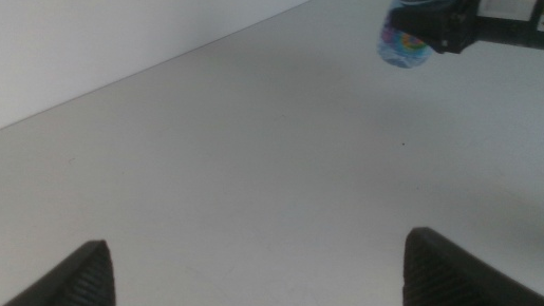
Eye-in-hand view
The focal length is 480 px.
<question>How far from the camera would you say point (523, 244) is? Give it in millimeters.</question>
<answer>486 mm.</answer>
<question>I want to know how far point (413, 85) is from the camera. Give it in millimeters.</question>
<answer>660 mm.</answer>
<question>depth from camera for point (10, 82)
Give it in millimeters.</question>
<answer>608 mm.</answer>
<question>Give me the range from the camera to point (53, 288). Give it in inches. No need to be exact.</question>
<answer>4 in.</answer>
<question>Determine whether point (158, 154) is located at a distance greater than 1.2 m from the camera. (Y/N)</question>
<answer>N.</answer>
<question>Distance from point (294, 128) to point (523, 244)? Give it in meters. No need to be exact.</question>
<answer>0.28 m.</answer>
